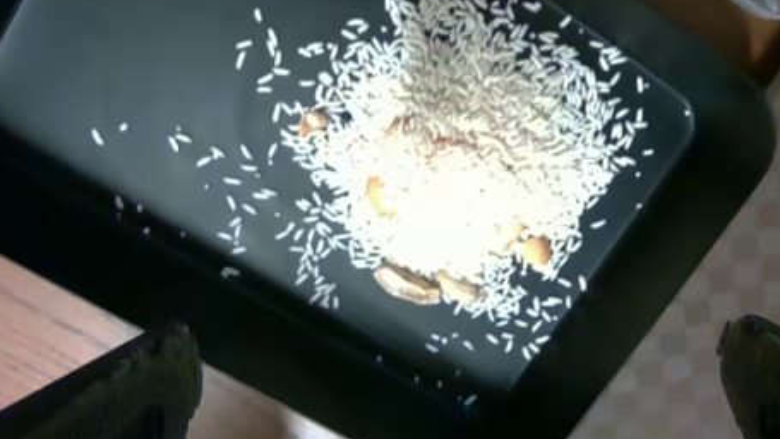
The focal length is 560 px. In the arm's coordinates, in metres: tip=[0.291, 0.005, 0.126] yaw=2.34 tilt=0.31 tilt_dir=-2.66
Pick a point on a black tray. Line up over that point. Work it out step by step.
Black tray: at (28, 201)
Going straight down, the gripper lands at: (425, 186)
Error right in the picture ≈ -0.148 m
Error up in the picture ≈ -0.004 m
Picture right, in the arm's axes = (cos(yaw), sin(yaw)) = (cos(2.34), sin(2.34)) = (-0.696, 0.718)
Picture up, in the arm's axes = (-sin(yaw), cos(yaw)) = (-0.718, -0.696)
Move = error right × picture right + error up × picture up = -0.148 × (-0.696, 0.718) + (-0.004) × (-0.718, -0.696) = (0.106, -0.103) m
Goal = tip + move = (0.291, 0.005) + (0.106, -0.103) = (0.397, -0.098) m
Length of the move = √(0.106² + (-0.103)²) = 0.148 m
Lined up to begin with (within 0.02 m)? 0.148 ≥ 0.02, so no
